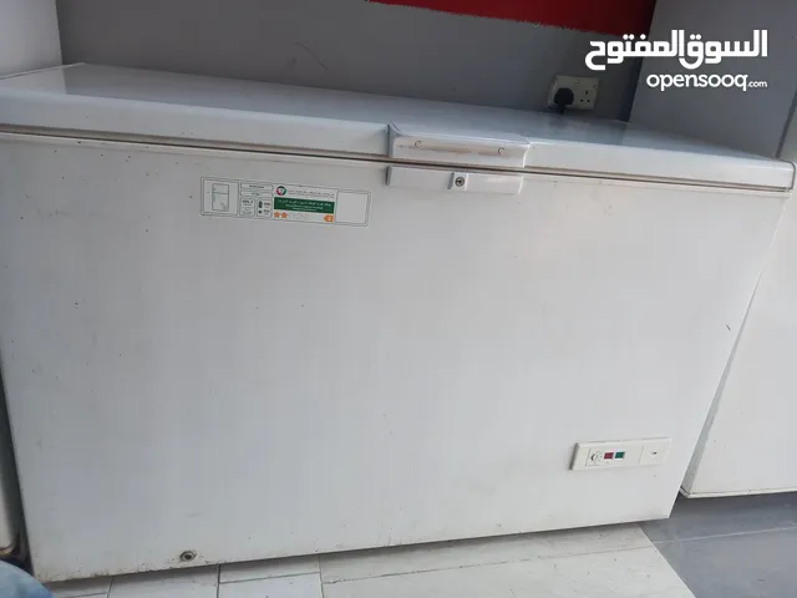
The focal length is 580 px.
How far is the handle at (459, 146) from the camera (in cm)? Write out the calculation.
Opposite edges: (388, 139), (527, 151)
Actual size ≈ 21.9 cm
Size in pixels = √((527 - 388)² + (151 - 139)²) = 140 px
Depth = focal length × actual size / size in pixels = 580 × 21.9 / 140 = 90.7 cm
